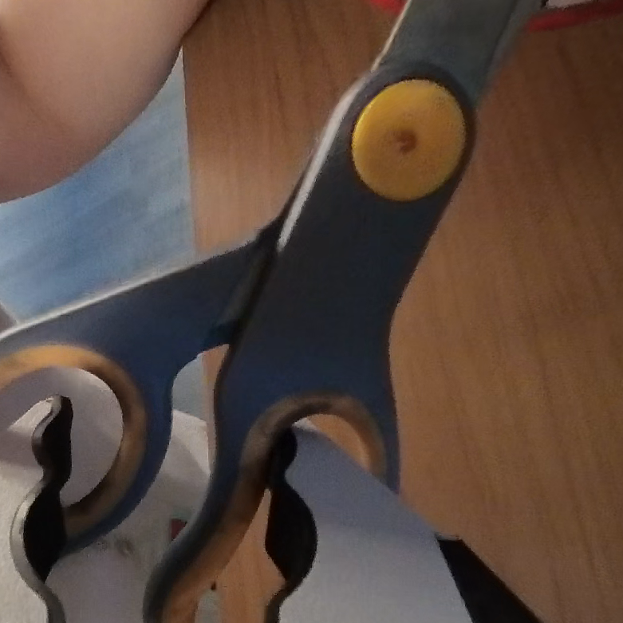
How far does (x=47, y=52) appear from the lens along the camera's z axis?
32.9cm

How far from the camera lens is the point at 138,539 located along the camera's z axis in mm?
360

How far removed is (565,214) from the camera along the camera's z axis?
21.1 centimetres

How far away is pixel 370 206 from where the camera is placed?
11.5 centimetres

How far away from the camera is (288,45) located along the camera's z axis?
0.974 ft
